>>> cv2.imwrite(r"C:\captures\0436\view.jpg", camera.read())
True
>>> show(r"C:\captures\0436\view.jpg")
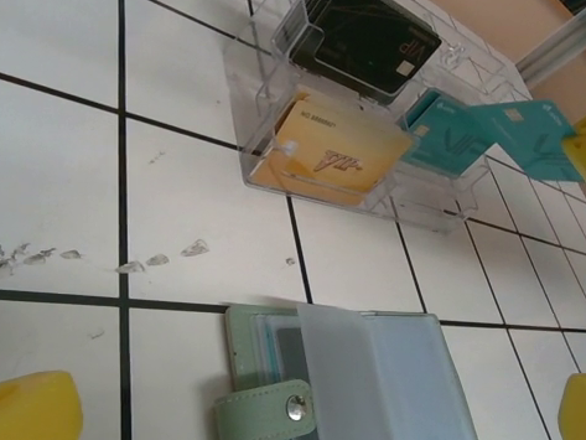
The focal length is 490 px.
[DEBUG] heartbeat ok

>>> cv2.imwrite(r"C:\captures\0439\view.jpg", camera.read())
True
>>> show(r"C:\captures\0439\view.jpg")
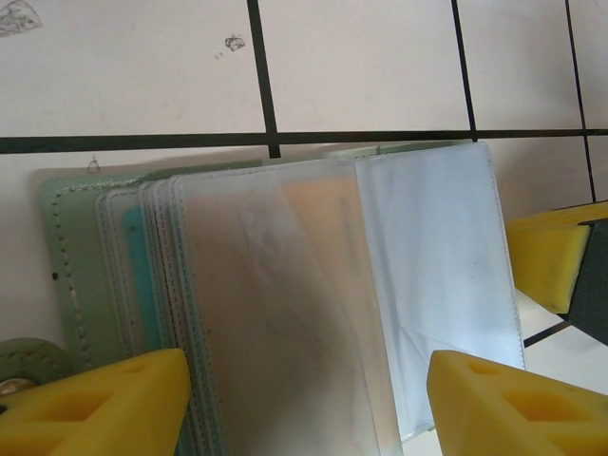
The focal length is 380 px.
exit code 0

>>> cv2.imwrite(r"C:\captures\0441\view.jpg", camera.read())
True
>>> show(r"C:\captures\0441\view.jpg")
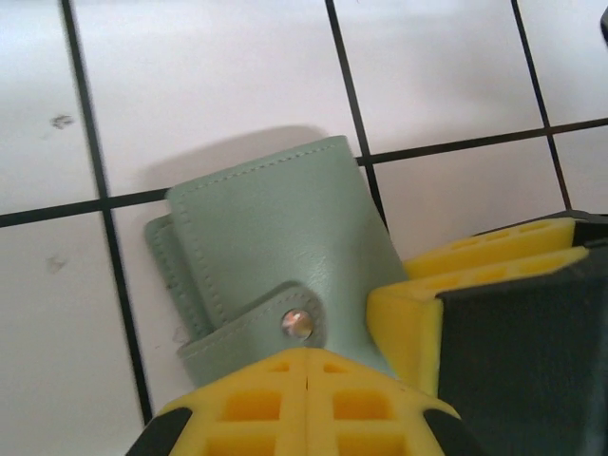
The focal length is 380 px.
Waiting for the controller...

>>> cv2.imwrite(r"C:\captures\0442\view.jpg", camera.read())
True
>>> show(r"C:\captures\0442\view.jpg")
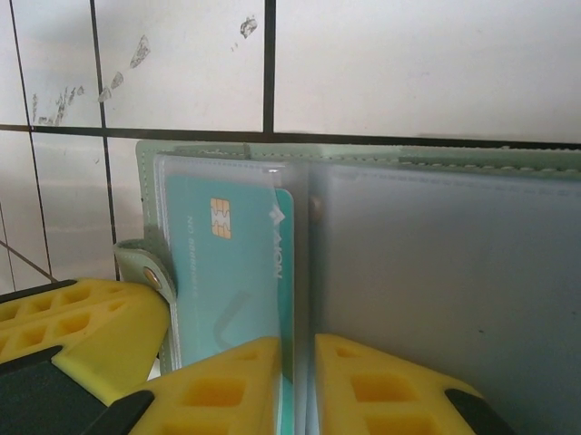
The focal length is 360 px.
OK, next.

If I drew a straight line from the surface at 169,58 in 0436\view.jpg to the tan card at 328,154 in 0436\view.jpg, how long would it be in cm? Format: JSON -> {"result_cm": 10.9}
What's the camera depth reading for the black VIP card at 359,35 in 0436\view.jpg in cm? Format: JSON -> {"result_cm": 27.6}
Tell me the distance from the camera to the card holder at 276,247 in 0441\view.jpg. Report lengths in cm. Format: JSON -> {"result_cm": 12.6}
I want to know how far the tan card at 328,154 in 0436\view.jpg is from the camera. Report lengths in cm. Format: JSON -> {"result_cm": 28.9}
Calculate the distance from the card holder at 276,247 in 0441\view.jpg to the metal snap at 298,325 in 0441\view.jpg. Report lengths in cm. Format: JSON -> {"result_cm": 2.6}
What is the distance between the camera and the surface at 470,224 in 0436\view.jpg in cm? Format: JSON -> {"result_cm": 42.7}
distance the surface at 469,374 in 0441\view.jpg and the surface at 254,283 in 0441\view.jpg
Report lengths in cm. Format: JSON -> {"result_cm": 6.7}
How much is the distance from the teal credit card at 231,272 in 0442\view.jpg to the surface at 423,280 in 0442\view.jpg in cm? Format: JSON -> {"result_cm": 5.4}
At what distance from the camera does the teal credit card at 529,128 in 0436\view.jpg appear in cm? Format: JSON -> {"result_cm": 27.5}
